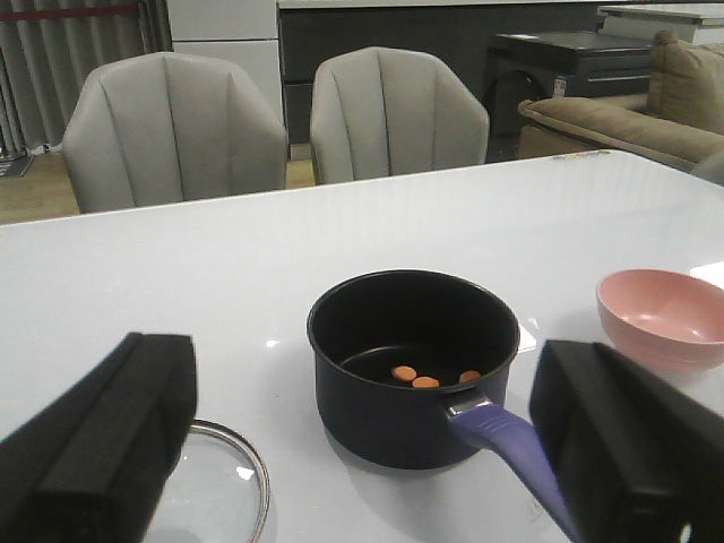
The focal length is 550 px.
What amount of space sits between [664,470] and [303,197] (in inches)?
34.65

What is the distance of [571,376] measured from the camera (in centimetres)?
9.2

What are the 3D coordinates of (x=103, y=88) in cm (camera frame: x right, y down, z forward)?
(-58.0, -35.2, 124.9)

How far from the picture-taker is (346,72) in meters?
1.415

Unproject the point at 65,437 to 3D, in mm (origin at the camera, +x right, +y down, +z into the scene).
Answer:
(-40, 26, 76)

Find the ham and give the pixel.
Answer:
[429, 379]

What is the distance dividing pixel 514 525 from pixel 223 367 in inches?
11.48

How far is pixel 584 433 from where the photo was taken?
84 millimetres

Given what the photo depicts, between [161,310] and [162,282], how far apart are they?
2.60 inches

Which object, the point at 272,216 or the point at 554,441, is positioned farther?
the point at 272,216

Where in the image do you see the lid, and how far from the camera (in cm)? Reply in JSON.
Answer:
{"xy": [216, 492], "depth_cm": 40.8}

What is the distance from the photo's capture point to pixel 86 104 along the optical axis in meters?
1.220

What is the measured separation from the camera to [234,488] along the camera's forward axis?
412mm

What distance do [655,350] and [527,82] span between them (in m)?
1.946

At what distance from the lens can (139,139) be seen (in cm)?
130.1

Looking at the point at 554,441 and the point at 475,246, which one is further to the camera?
the point at 475,246

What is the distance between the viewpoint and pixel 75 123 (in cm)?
119.4

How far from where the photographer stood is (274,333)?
584mm

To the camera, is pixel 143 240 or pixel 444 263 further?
pixel 143 240
